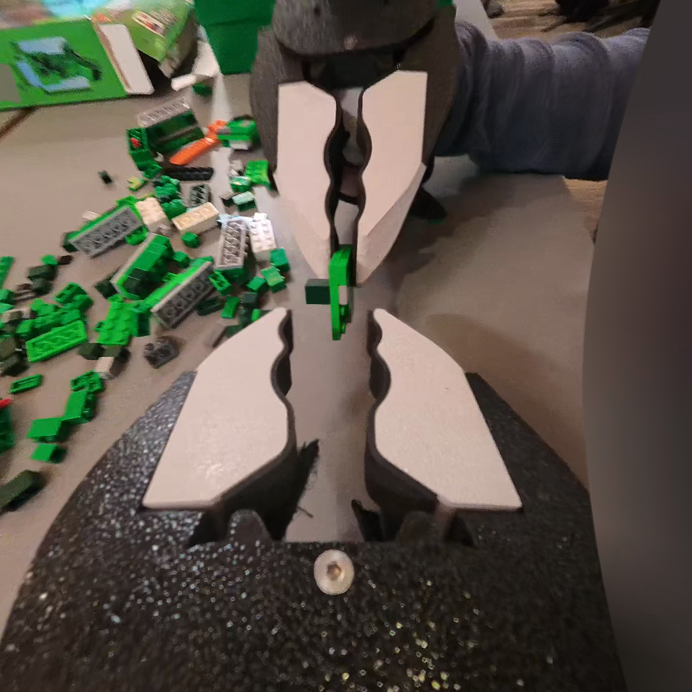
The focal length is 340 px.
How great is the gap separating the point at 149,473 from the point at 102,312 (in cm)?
20.7

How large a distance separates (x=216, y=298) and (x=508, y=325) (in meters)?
0.181

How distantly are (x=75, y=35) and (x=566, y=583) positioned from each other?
0.585 m

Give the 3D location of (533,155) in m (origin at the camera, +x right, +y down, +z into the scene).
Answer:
(0.142, -0.146, 0.261)

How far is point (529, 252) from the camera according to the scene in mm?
231

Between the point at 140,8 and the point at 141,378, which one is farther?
the point at 140,8

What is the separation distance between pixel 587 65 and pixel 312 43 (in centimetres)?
20.6

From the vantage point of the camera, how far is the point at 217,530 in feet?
0.212

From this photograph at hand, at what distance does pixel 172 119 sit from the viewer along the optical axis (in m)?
0.298

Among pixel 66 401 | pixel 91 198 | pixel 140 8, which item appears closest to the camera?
pixel 66 401

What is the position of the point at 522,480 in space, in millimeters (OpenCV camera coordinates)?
(35, 26, 69)

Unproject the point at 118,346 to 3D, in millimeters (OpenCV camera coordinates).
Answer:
(-136, 0, 196)

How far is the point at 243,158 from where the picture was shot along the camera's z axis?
315 millimetres

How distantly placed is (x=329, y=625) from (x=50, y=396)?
0.223m

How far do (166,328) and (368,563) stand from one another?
0.204 metres

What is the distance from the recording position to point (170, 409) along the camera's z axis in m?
0.080

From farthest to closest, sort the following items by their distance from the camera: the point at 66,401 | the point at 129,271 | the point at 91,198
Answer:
the point at 91,198 > the point at 129,271 > the point at 66,401

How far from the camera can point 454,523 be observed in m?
0.065

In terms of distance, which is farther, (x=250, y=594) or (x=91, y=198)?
(x=91, y=198)

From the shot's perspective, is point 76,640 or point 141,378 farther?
point 141,378

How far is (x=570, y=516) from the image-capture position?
64 millimetres

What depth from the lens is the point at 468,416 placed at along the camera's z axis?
0.272 ft

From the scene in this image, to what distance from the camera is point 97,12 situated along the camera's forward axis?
13.78 inches
